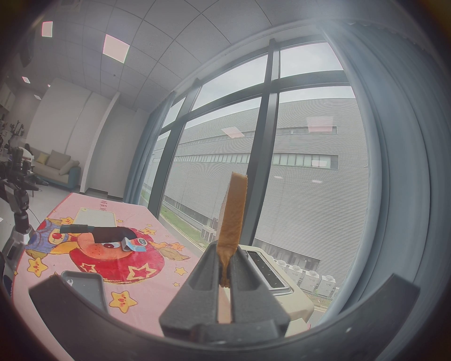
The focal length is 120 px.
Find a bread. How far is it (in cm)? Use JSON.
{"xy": [232, 221], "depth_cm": 7.4}
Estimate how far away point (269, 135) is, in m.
0.728
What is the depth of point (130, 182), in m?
2.022
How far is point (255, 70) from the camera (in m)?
1.088
